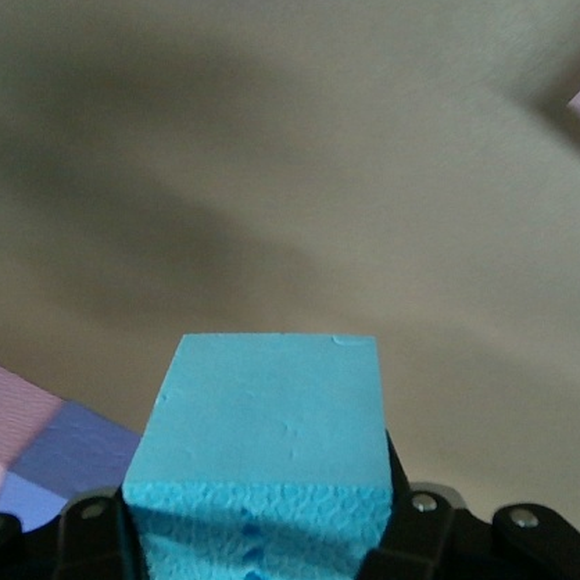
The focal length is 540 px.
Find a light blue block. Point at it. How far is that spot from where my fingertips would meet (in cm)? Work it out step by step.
Where the fingertips would meet: pixel (273, 451), depth: about 16.4 cm
Light blue block: pixel (257, 483), depth: about 11.1 cm
Ahead = object depth - fingertip depth = 11.1 - 16.4 = -5.3 cm
Right of the fingertips: about 0.0 cm
Down from the fingertips: about -1.3 cm
Straight-line distance = sqrt(ahead^2 + right^2 + down^2) = sqrt((-5.3)^2 + 0.0^2 + (-1.3)^2) = 5.5 cm
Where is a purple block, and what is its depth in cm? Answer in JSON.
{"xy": [81, 454], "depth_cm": 29.6}
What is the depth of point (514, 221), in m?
0.262
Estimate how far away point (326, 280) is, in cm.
28.2
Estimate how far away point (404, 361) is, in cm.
29.2
